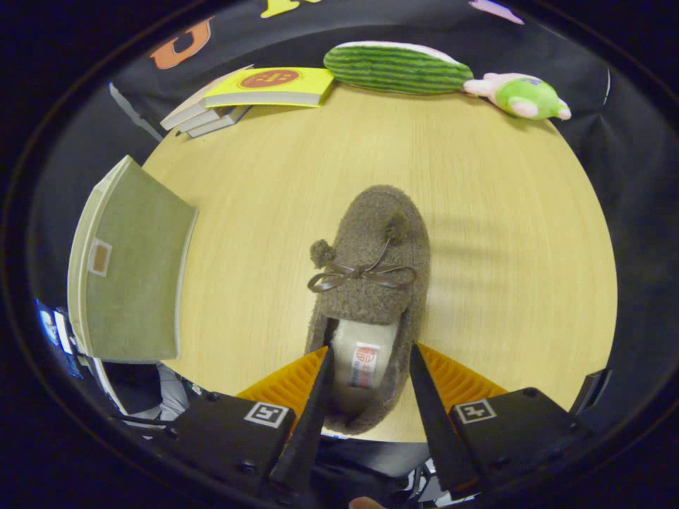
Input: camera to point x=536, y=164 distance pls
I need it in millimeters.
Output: about 228 millimeters
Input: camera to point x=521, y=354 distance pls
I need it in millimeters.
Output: about 165 millimeters
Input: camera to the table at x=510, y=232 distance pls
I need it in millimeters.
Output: about 210 millimeters
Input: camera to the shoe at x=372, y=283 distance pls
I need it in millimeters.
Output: about 146 millimeters
